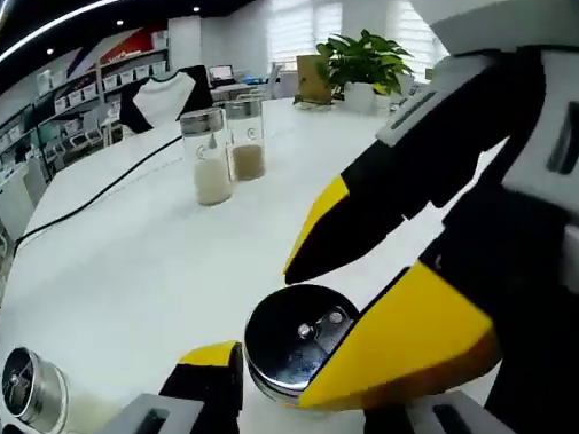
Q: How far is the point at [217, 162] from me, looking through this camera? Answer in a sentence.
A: The point at [217, 162] sits 11.4 inches from the camera.
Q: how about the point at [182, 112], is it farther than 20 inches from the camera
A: yes
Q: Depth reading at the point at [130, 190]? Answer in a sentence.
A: The depth of the point at [130, 190] is 14.7 inches.
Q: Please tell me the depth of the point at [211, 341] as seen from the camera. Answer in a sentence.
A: The camera sees the point at [211, 341] at a depth of 6.0 inches.
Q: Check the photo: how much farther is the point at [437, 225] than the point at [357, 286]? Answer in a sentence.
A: With the point at [357, 286] set to zero depth, the point at [437, 225] sits at 2.7 inches.
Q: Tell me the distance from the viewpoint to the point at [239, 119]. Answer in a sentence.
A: Relative to the camera, the point at [239, 119] sits at a depth of 12.4 inches.
